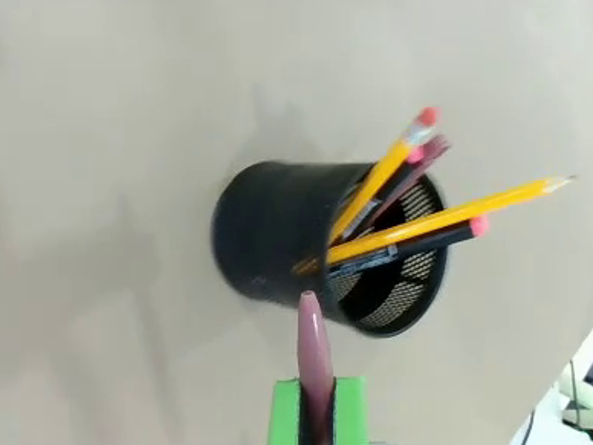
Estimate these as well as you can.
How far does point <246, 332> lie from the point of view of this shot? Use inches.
That's 12.7 in.
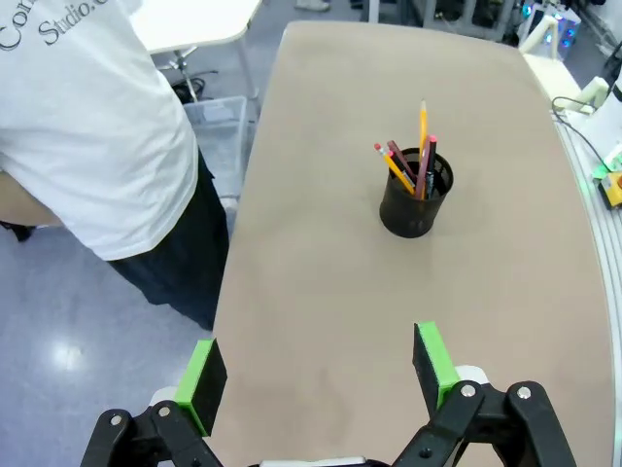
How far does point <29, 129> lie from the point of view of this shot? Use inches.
That's 13.1 in.
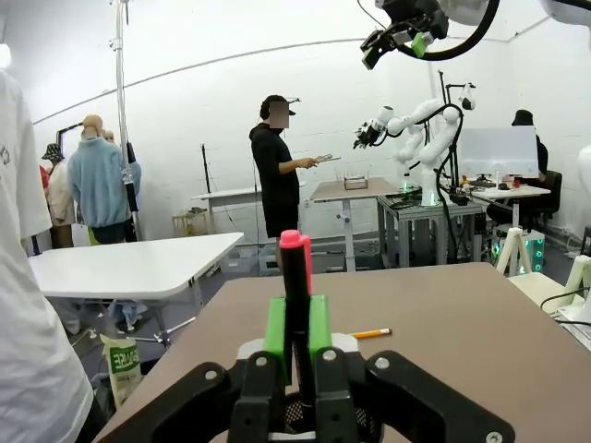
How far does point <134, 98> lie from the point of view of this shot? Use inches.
That's 160.7 in.
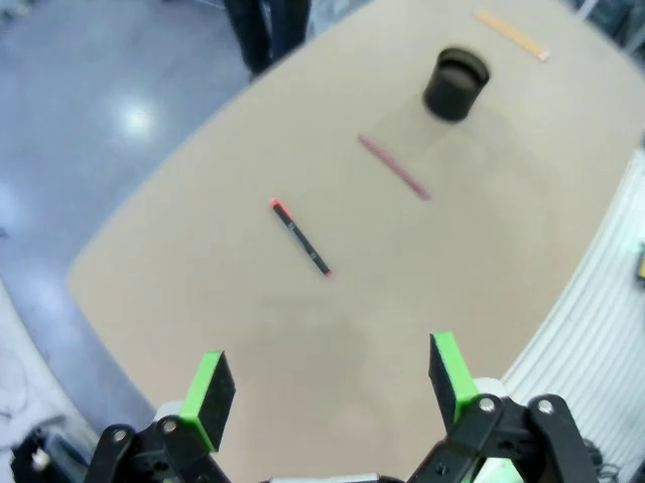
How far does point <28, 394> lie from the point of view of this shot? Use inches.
That's 52.1 in.
